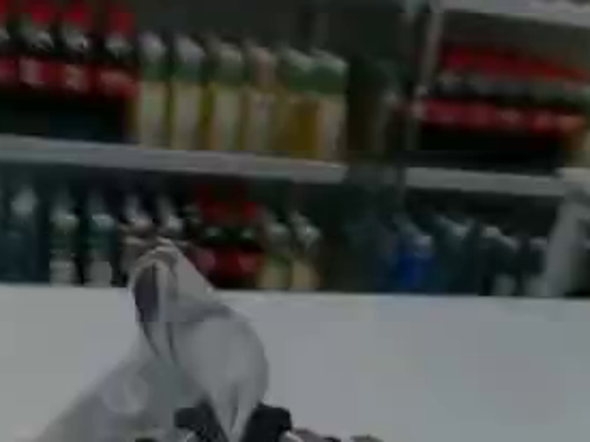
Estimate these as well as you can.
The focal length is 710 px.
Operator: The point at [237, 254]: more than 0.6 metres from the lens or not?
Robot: yes
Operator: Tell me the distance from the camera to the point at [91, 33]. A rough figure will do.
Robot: about 1.3 metres
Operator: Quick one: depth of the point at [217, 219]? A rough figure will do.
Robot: about 1.4 metres
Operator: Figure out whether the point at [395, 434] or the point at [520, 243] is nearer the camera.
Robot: the point at [395, 434]
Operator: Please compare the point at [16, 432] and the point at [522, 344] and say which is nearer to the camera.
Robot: the point at [16, 432]
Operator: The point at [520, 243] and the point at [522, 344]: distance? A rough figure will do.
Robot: about 1.1 metres
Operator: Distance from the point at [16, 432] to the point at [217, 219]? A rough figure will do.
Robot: about 1.0 metres
